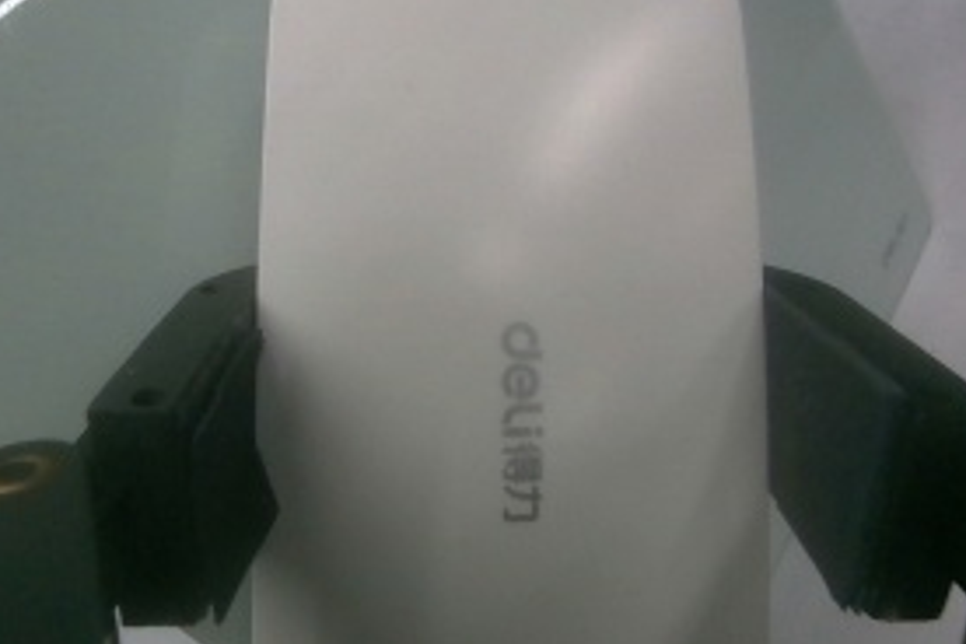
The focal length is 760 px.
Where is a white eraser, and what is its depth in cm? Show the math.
Location: (516, 365)
Edge pixels: (260, 301), (761, 301)
Apparent size = 761 - 260 = 501 px
Actual size ≈ 5.8 cm
Distance = focal length · actual size / apparent size = 760 · 5.8 / 501 = 8.8 cm
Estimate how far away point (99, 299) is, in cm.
11.2
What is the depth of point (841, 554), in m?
0.07
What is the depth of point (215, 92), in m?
0.12
